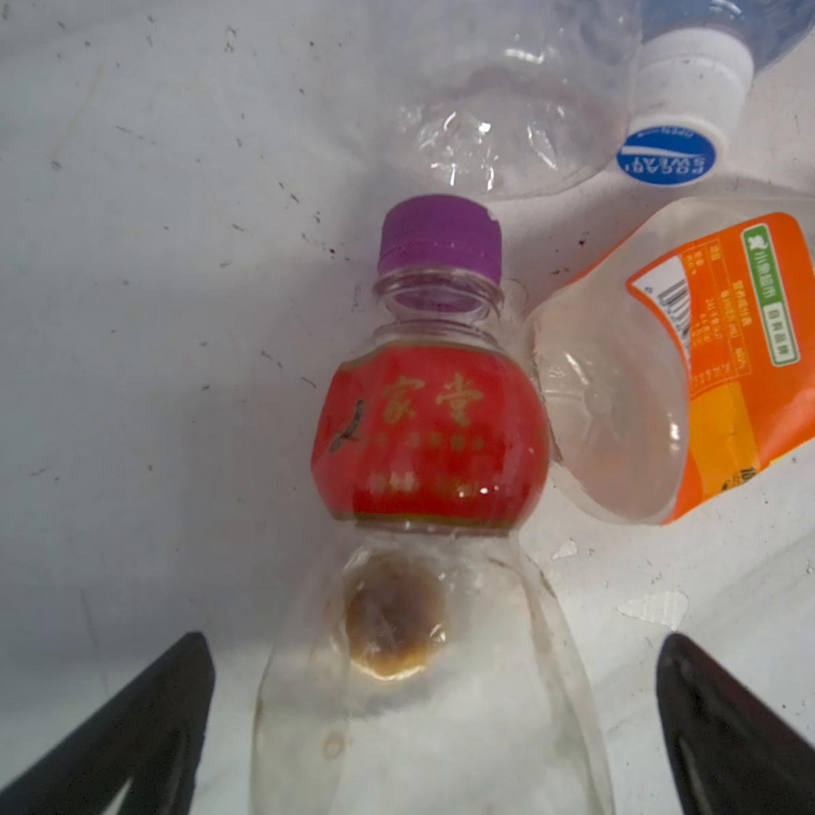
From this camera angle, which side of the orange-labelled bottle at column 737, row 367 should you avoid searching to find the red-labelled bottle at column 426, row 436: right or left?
Right
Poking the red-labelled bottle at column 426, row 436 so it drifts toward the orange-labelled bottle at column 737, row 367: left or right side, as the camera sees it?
Left
